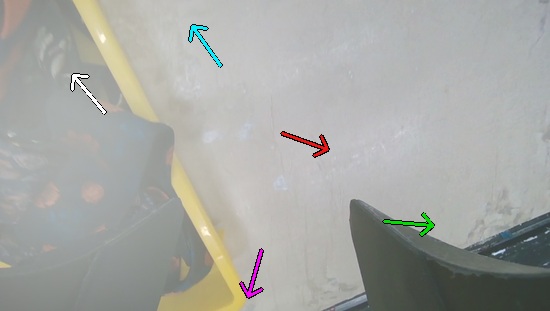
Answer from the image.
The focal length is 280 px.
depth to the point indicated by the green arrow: 346 mm.
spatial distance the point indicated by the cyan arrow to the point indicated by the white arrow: 113 mm.
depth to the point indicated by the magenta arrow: 339 mm.
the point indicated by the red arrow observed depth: 309 mm.
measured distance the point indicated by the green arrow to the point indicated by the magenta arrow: 244 mm.
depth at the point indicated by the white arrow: 203 mm.
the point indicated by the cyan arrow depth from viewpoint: 265 mm.
